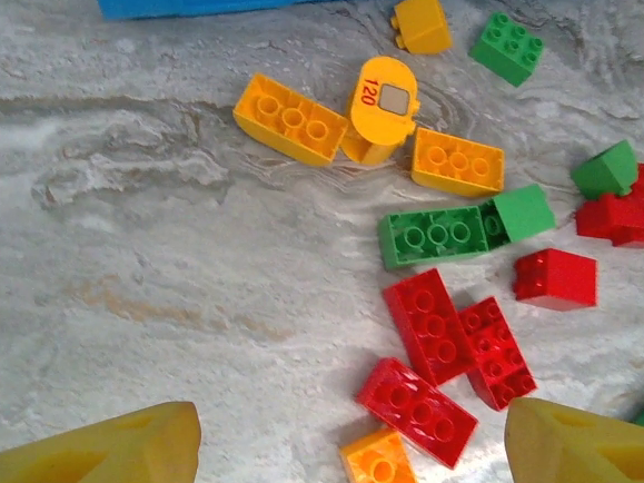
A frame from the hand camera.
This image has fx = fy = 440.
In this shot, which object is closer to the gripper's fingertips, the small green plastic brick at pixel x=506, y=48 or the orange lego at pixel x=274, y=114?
the orange lego
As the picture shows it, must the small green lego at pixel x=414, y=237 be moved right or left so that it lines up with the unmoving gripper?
left
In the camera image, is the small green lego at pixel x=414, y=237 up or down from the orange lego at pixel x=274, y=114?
down
